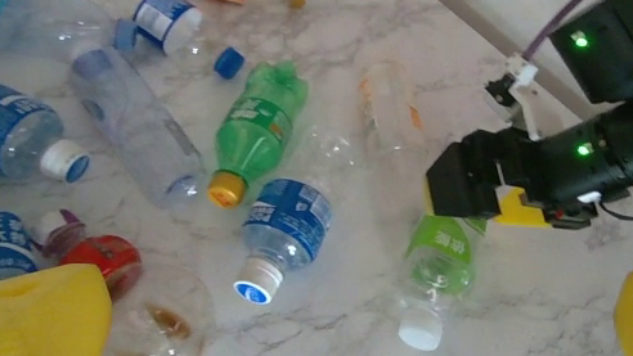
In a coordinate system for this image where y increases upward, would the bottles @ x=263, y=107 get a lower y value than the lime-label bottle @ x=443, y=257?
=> No
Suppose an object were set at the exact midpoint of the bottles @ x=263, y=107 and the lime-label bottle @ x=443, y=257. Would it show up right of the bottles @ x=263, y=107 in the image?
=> Yes
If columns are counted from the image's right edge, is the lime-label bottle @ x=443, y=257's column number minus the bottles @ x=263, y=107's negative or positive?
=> Negative
